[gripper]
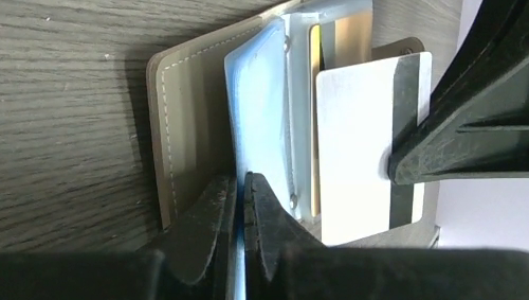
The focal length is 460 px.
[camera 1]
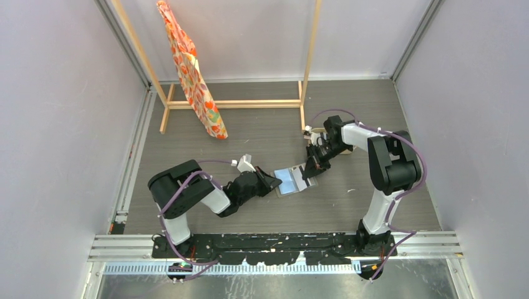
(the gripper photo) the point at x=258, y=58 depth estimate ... 14.9 centimeters.
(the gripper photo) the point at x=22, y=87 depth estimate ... 9.2 centimeters.
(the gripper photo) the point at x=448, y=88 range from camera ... 20.5 centimeters.
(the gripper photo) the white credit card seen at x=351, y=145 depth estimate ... 19.6 centimeters.
